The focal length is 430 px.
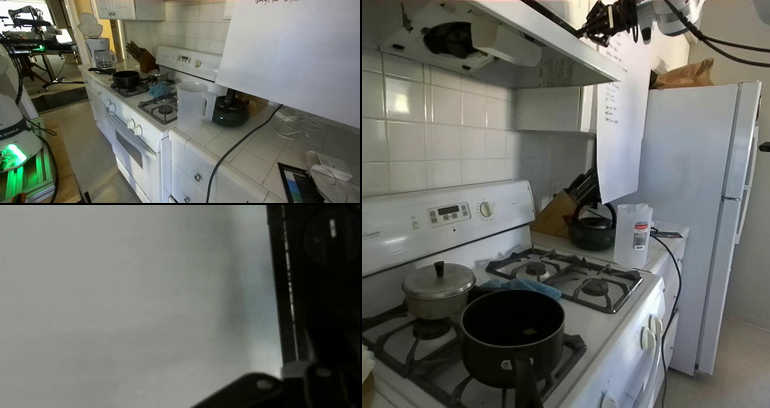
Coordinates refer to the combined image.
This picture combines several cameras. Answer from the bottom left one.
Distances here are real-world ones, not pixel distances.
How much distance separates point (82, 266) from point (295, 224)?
87 millimetres

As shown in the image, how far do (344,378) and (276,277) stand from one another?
0.198ft

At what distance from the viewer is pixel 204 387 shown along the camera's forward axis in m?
0.16

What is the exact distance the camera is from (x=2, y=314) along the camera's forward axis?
11.0cm

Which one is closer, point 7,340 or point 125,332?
point 7,340

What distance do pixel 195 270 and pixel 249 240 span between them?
1.23 inches

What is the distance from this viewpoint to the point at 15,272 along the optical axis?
11.2 centimetres

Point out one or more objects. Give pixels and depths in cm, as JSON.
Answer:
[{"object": "round dark knob", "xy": [336, 235], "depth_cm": 16.1}]

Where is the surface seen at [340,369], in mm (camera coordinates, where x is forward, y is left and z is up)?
(128, -50, -20)

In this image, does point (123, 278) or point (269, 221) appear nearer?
point (123, 278)

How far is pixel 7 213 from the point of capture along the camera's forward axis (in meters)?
0.11

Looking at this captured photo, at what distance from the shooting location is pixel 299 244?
0.552ft

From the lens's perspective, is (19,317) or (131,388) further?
(131,388)

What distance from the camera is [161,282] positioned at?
0.15m

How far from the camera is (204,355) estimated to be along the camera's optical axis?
0.16 meters

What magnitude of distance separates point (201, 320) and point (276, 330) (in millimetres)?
39

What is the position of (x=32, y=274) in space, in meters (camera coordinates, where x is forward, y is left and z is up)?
(0.115, 0.036, 0.008)

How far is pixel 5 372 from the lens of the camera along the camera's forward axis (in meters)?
0.11
